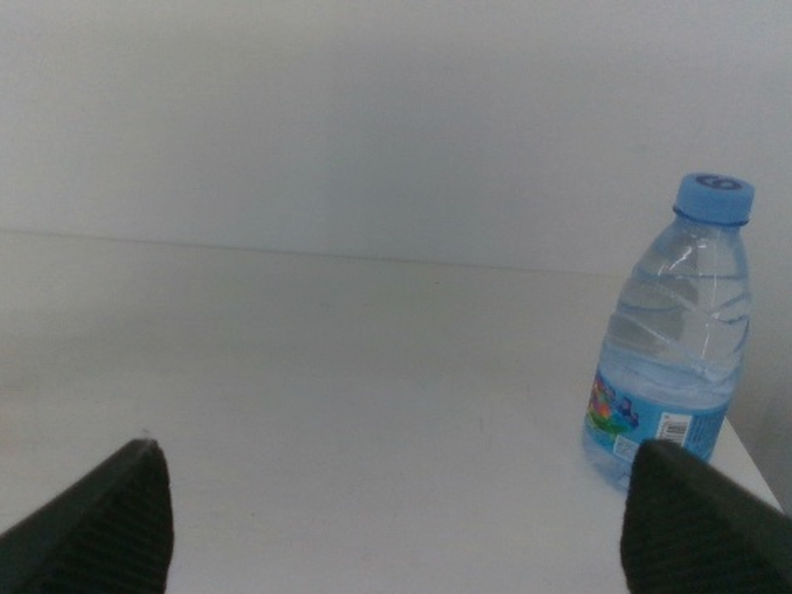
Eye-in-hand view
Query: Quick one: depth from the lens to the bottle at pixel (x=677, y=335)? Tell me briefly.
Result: Its depth is about 35.3 cm.
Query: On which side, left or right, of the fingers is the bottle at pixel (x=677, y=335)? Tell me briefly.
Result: Going by the photo, right.
